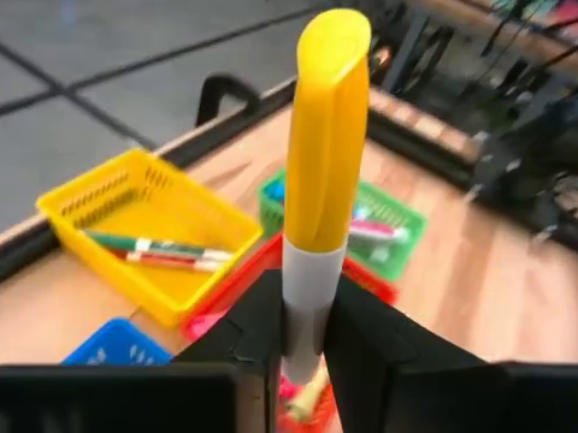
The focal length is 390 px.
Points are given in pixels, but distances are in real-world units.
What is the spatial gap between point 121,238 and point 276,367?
11.66 inches

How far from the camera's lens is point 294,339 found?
90 millimetres

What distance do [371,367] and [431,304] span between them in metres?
0.379

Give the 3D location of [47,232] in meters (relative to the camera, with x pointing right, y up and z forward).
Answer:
(-0.209, -0.014, 0.324)

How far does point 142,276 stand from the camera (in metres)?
0.337

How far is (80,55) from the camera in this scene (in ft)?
7.141

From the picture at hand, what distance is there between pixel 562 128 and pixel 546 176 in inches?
2.73

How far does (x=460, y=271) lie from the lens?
1.529 ft

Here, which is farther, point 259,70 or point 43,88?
point 259,70

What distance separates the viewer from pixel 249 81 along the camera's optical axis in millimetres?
2505

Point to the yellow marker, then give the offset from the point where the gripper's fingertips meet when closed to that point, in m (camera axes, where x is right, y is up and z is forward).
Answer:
[319,181], offset (0.001, 0.026, -0.044)

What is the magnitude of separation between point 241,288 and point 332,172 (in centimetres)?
26.6

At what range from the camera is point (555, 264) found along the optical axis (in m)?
0.529

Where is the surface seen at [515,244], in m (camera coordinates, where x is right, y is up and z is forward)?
(0.303, -0.038, 0.535)

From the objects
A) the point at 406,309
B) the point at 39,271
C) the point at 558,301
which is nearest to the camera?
the point at 39,271

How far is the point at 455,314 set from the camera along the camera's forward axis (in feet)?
1.364

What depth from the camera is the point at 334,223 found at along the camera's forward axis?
7.1 centimetres
